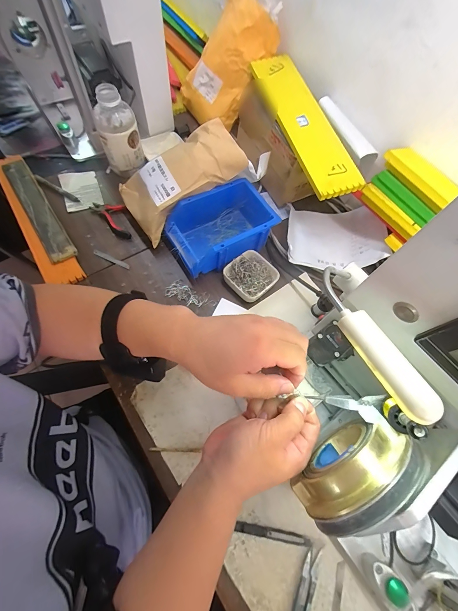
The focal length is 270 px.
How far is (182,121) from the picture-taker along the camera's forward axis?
692 millimetres

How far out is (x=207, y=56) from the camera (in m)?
0.596

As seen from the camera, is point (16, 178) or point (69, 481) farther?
point (16, 178)

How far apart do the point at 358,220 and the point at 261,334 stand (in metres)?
0.432

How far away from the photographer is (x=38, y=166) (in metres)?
0.591

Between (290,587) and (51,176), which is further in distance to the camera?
(51,176)

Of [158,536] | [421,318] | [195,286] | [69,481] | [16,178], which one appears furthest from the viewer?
[16,178]

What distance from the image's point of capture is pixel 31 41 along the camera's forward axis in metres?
0.606

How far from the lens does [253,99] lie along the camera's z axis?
55.5 cm

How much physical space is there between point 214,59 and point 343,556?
898 mm

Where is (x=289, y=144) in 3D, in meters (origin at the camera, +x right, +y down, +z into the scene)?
(0.108, -0.287, 0.484)

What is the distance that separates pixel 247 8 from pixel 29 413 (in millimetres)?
757

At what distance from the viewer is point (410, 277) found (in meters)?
0.217

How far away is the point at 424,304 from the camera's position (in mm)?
220

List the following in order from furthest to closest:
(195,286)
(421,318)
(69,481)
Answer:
(195,286) → (69,481) → (421,318)

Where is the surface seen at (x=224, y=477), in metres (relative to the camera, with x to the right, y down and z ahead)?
(-0.004, 0.157, 0.247)

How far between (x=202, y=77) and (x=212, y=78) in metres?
0.023

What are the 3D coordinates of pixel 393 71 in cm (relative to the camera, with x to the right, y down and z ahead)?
(25.5, -36.2, 41.8)

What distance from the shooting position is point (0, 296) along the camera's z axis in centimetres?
28.8

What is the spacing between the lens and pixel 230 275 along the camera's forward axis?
19.51 inches

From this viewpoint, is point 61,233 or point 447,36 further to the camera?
point 61,233

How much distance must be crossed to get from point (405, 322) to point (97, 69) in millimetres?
746

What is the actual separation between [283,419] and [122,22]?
24.96 inches
